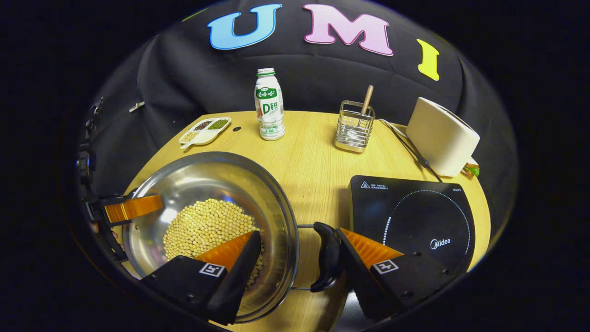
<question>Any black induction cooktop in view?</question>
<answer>Yes</answer>
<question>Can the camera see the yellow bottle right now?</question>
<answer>No</answer>
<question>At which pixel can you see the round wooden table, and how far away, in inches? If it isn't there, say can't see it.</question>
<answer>(313, 157), 12.3 inches</answer>
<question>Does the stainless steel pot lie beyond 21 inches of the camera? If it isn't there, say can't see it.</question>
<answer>No</answer>
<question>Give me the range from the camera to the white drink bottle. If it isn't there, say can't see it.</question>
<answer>Its depth is about 11.5 inches.</answer>
